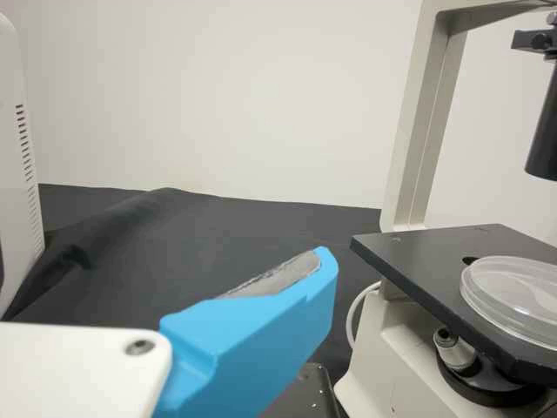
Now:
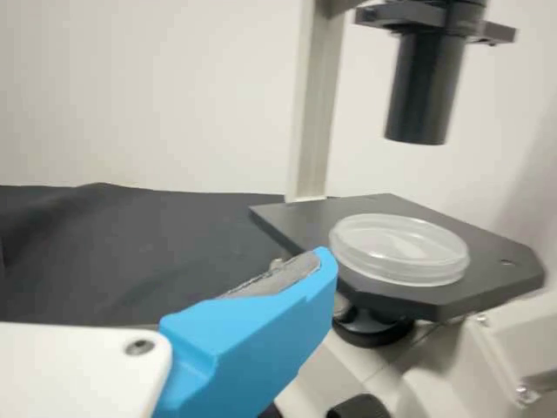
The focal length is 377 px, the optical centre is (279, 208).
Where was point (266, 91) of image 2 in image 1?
[339, 102]
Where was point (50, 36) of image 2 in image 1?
[133, 45]
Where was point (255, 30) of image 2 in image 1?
[332, 39]
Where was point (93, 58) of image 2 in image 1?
[171, 68]
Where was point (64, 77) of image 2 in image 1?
[143, 86]
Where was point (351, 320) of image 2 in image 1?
[472, 374]
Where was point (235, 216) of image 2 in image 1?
[302, 229]
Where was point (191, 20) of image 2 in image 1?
[268, 30]
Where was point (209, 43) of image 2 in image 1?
[284, 54]
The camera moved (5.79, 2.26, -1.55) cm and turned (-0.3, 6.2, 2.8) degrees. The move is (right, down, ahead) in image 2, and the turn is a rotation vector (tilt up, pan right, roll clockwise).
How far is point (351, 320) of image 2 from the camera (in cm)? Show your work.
Same point in image 1: (472, 374)
Lens distortion: small
With the camera's turn undone = (472, 374) rotated by (0.3, -6.2, -2.8) degrees = (430, 356)
Parallax in x = 430 − 351 = 79 px
Pixels from centre = 430 − 279 = 151 px
Depth = (focal length × move right − pixels from centre × move ahead) ÷ parallax = (377 × 5.79 − 151 × (-1.55)) ÷ 79 = (2182.83 − (-234.05)) ÷ 79 = 2416.88 ÷ 79 = 30.6 cm
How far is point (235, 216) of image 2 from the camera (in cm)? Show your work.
Same point in image 1: (302, 229)
Lens distortion: small
With the camera's turn undone = (302, 229) rotated by (0.3, -6.2, -2.8) degrees = (262, 227)
Parallax in x = 262 − 235 = 27 px
Pixels from centre = 262 − 279 = -17 px
Depth = (focal length × move right − pixels from centre × move ahead) ÷ parallax = (377 × 5.79 − (-17) × (-1.55)) ÷ 27 = (2182.83 − 26.35) ÷ 27 = 2156.48 ÷ 27 = 79.9 cm
